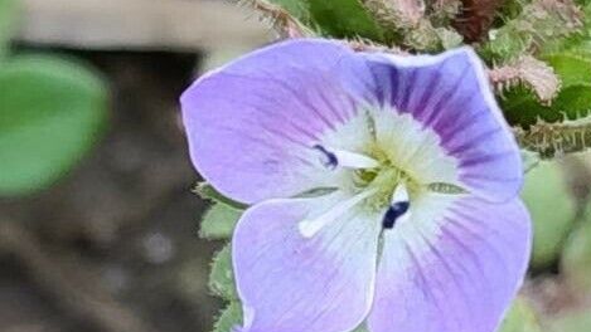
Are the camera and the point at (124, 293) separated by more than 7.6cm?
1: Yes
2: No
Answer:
1
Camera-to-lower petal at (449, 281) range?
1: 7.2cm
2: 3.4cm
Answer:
1
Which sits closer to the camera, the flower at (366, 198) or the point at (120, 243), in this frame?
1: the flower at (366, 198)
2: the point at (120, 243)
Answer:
1
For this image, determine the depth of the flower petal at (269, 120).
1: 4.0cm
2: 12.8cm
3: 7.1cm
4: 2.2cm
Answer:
3
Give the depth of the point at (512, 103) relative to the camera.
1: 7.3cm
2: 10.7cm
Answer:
1
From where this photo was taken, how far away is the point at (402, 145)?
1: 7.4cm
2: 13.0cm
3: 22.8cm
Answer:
1
